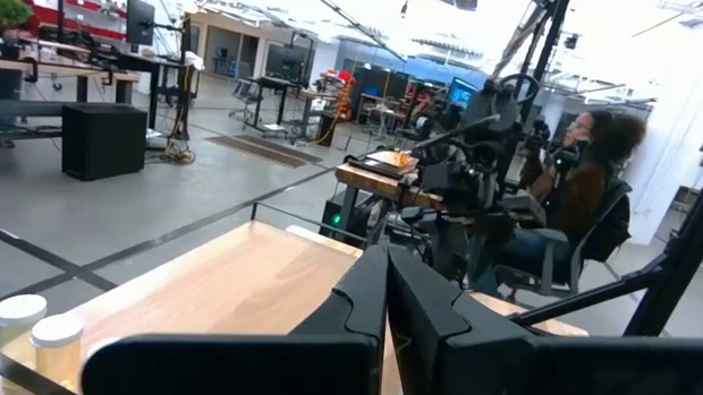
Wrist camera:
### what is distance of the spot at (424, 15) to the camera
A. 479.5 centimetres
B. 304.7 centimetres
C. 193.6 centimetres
A. 479.5 centimetres

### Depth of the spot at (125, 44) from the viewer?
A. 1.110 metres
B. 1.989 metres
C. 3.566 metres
C. 3.566 metres

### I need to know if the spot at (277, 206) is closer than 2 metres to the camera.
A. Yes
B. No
B. No

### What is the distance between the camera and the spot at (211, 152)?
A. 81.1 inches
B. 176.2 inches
B. 176.2 inches

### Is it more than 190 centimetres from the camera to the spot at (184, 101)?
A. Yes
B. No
A. Yes

